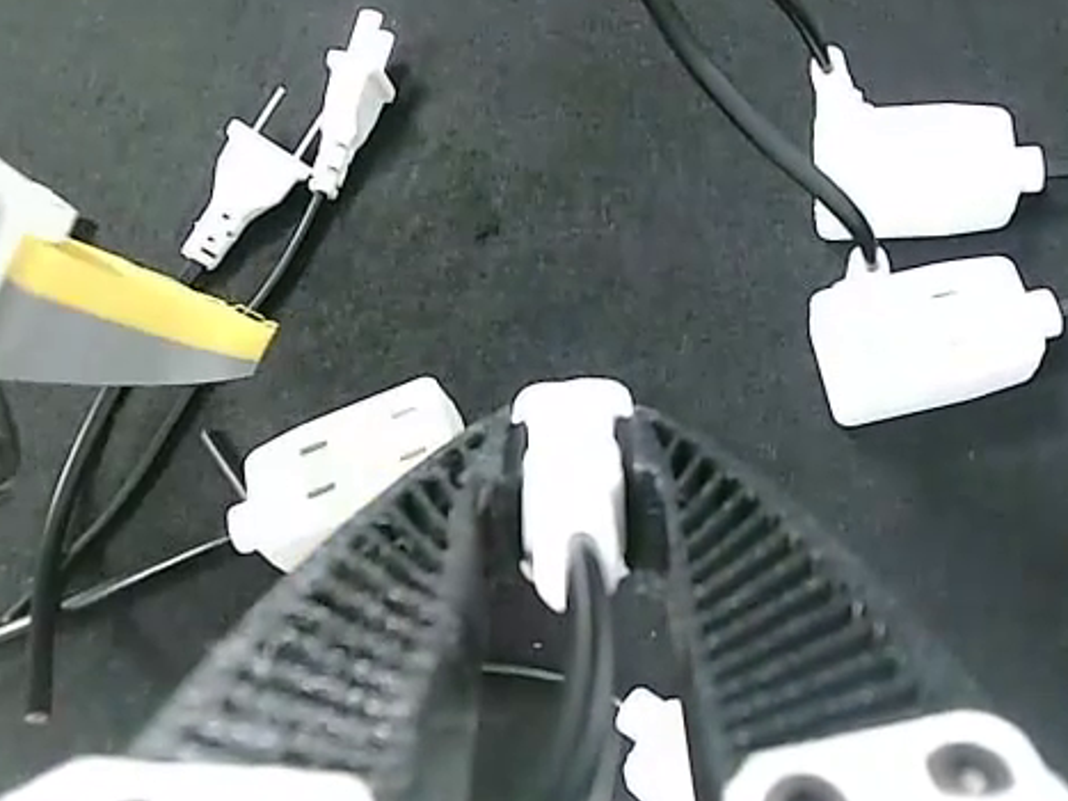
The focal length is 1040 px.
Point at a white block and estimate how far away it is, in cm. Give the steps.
Position in the image: (920, 172)
Opposite edges: (817, 129), (1018, 200)
Span in pixels = sqrt((1018 - 817)^2 + (200 - 129)^2) = 213 px
True span ≈ 5.1 cm
Distance from the camera = focal length * true span / span in pixels = 1040 * 5.1 / 213 = 24.9 cm
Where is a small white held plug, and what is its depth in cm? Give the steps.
Position in the image: (570, 511)
Opposite edges: (519, 497), (624, 492)
Span in pixels = sqrt((624 - 519)^2 + (497 - 492)^2) = 105 px
True span ≈ 1.2 cm
Distance from the camera = focal length * true span / span in pixels = 1040 * 1.2 / 105 = 11.9 cm
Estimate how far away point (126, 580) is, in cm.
24.6
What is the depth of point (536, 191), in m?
0.281
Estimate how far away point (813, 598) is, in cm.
9.6
